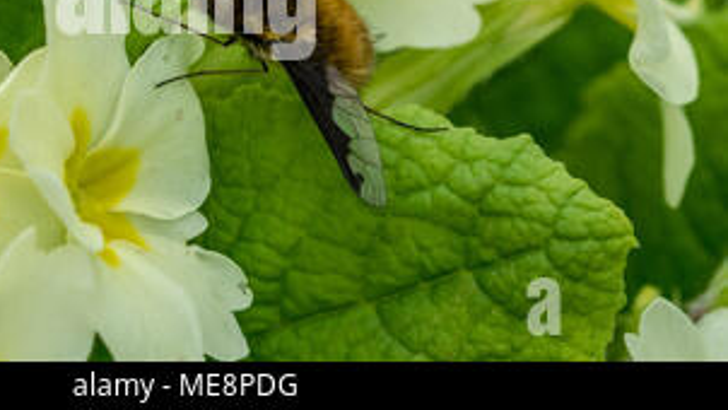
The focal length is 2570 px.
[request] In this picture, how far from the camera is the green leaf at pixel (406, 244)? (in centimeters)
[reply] 16.4 cm
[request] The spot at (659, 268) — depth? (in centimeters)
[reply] 20.3 cm
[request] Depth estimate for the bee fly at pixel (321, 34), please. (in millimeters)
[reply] 164 mm
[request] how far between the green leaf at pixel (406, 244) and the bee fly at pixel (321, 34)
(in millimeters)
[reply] 14 mm
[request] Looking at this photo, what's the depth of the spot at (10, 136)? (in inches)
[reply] 5.9 in
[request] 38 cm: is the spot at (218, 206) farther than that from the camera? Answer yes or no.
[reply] No
